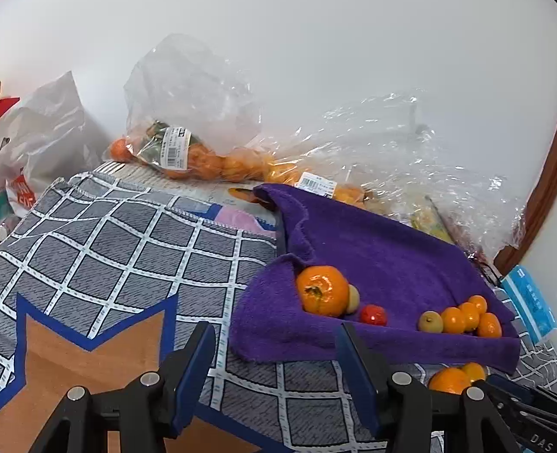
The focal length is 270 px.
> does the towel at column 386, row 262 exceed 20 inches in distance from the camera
no
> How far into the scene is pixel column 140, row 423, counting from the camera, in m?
0.048 meters
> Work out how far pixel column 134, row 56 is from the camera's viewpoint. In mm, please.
352 millimeters
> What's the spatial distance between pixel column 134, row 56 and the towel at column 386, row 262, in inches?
21.0 inches
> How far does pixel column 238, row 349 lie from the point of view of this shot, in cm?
14.4 centimeters
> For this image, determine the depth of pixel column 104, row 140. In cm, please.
42.7 centimeters
